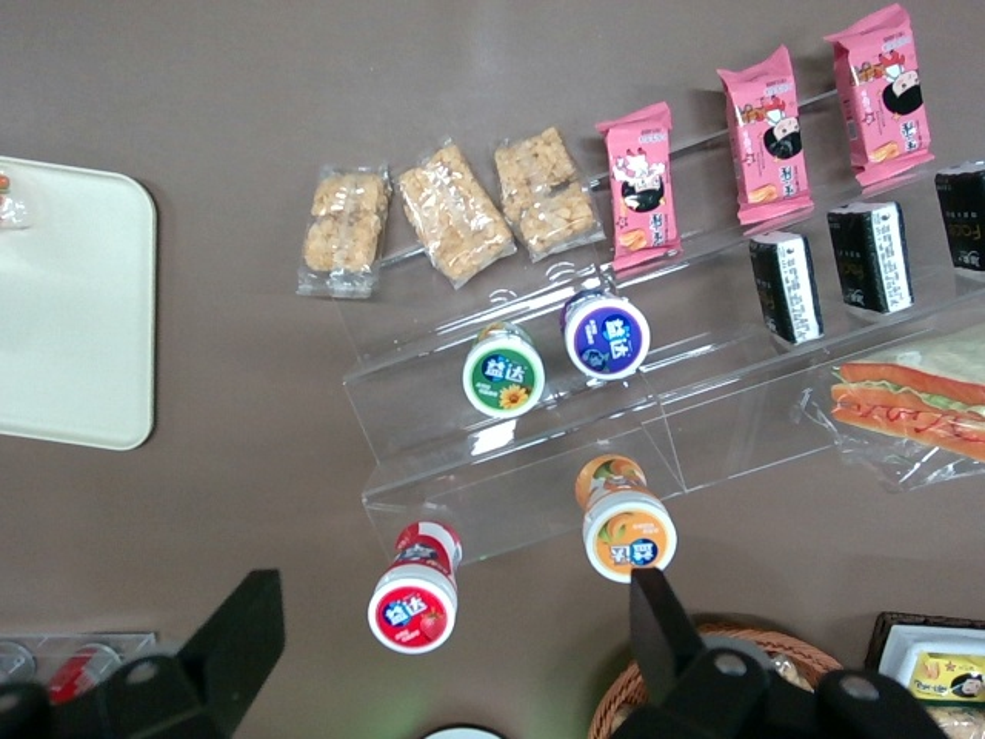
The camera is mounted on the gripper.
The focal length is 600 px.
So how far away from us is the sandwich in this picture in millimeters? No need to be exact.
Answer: Maybe 364 mm.
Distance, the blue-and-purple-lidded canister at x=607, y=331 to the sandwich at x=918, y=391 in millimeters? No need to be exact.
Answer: Straight line: 194 mm.
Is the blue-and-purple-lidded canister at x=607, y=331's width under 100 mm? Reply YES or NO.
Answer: YES
